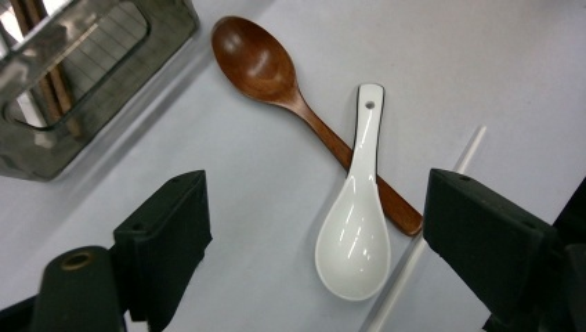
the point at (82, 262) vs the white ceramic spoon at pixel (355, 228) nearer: the point at (82, 262)
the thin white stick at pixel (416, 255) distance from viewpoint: 0.186 meters
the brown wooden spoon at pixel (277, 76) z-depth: 0.195 meters
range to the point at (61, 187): 0.192 meters
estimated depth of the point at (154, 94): 0.203 meters
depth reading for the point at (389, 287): 0.182 meters
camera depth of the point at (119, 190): 0.192 meters
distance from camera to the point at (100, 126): 0.193 meters
